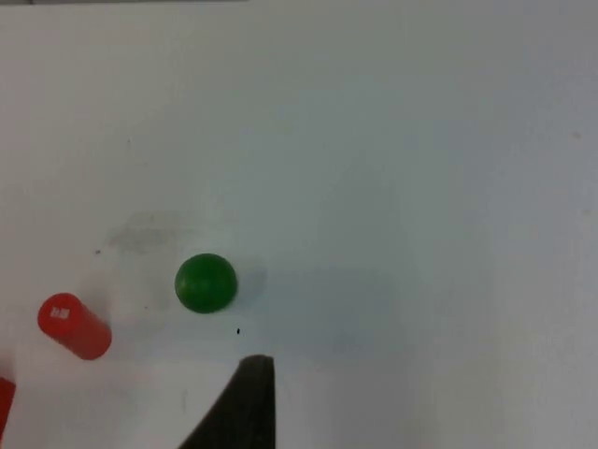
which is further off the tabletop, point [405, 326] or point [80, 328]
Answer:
It's point [80, 328].
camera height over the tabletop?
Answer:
The camera is at 0.394 m.
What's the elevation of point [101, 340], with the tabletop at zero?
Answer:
Its height is 0.016 m.
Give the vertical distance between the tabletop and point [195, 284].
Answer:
Its height is 0.035 m.
